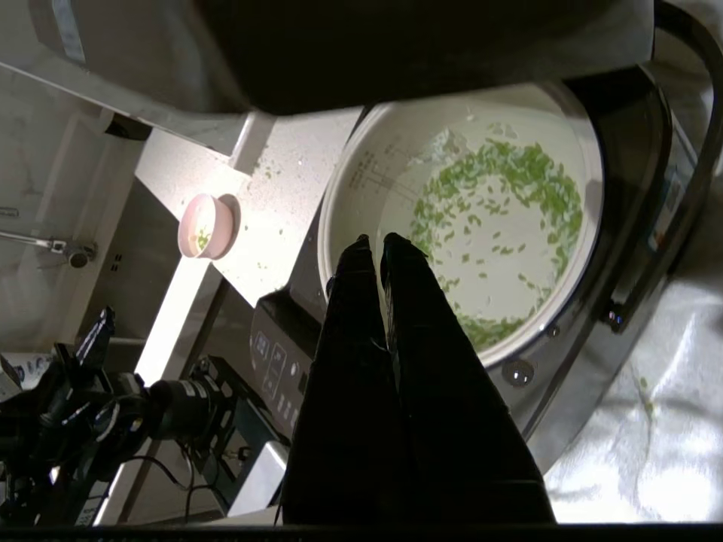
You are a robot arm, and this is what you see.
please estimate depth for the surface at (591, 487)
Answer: The surface at (591, 487) sits about 0.39 meters away.
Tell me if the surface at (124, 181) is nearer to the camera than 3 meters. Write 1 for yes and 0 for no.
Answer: 1
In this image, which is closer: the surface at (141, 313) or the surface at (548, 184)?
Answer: The surface at (548, 184), it seems.
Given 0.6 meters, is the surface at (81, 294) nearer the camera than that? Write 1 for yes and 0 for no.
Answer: 0
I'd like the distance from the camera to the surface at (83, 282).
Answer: Somewhere near 1.31 meters.
